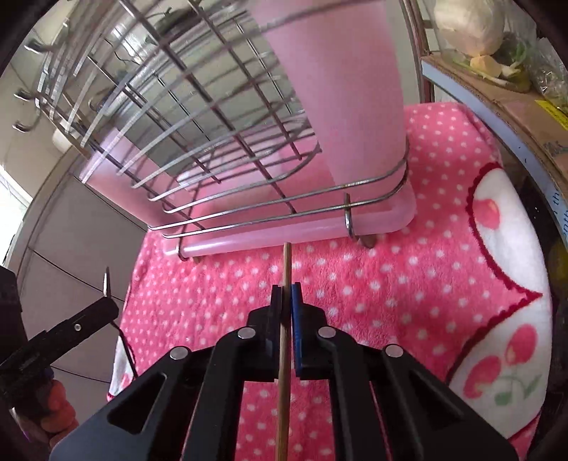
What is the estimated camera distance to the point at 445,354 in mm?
97

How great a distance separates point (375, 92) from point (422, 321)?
13.7 cm

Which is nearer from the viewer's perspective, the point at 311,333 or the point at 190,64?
the point at 311,333

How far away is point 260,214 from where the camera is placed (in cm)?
17.8

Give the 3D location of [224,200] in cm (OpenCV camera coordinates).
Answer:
(-6.0, -3.4, 21.3)

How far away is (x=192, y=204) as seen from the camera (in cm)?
16.5

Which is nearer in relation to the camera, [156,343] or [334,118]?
[334,118]

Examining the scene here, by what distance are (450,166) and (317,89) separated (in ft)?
0.523

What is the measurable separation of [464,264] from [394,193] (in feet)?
0.255

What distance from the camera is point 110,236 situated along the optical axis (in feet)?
2.322

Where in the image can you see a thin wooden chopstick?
(284, 372)

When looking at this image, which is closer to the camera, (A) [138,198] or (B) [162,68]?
(A) [138,198]

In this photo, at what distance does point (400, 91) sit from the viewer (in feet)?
0.261

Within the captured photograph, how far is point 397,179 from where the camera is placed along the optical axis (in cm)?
12.3

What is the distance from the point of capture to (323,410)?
0.114m

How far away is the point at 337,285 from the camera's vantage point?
0.159 meters

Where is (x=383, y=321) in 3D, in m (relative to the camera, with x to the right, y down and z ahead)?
(0.067, 0.060, 0.130)

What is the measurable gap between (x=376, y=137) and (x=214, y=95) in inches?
35.29
